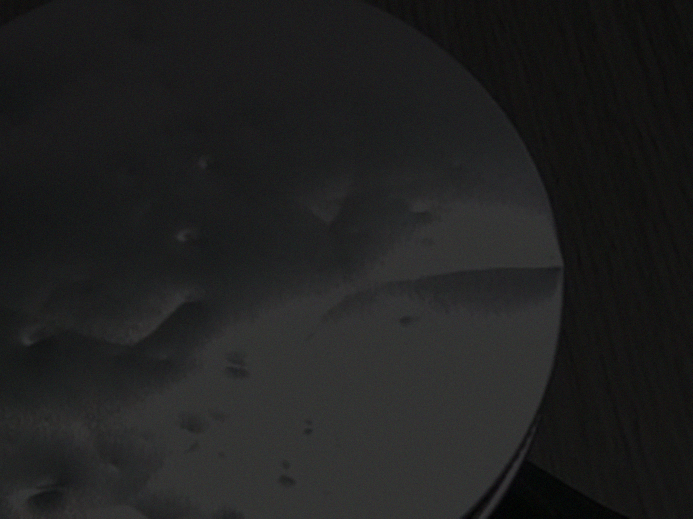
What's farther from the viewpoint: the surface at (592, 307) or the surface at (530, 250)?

the surface at (592, 307)

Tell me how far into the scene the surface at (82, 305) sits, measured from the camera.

9.4 centimeters

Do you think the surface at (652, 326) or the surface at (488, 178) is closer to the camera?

the surface at (488, 178)

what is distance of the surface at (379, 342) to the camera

9.5 centimeters

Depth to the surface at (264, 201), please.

10.1 centimeters

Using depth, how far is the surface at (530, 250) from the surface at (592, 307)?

8.0 centimeters

